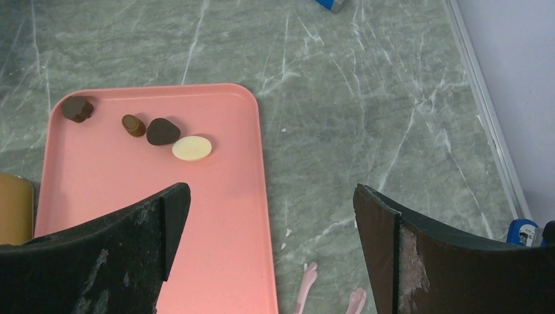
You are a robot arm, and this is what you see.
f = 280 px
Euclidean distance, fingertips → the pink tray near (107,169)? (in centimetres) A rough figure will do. Approximately 24 centimeters.
